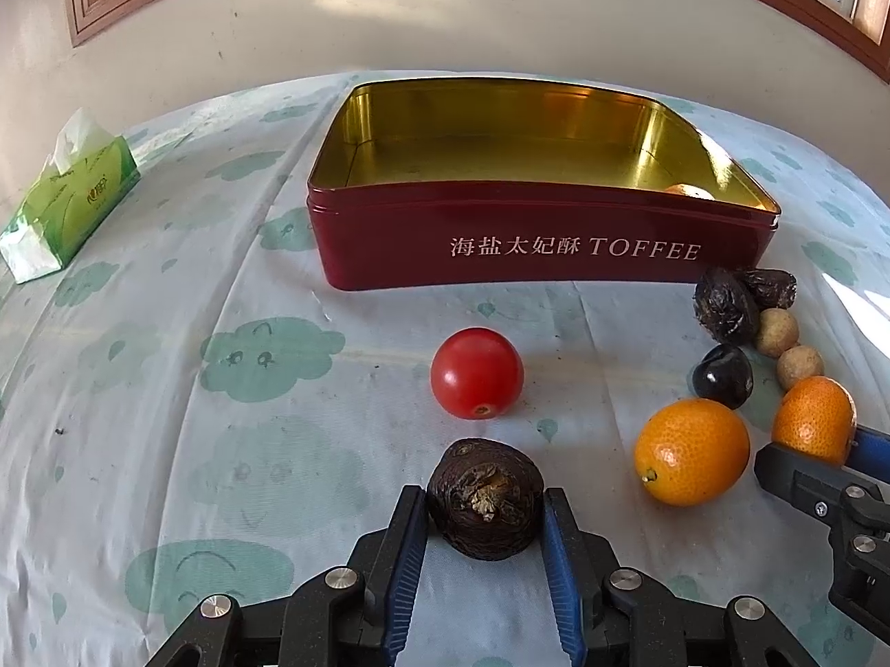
Prompt: If a waterline drawn on the image rose steadily from its bottom edge, which of the wrinkled dark fruit at pixel (484, 488) or the red tomato at pixel (477, 374) would it reach first?
Response: the wrinkled dark fruit

Prompt: If you convert top-origin pixel y to y-up coordinates using y' = height - y, which has the smaller y', the red tomato at pixel (477, 374) or the wrinkled dark fruit at pixel (484, 488)?
Response: the wrinkled dark fruit

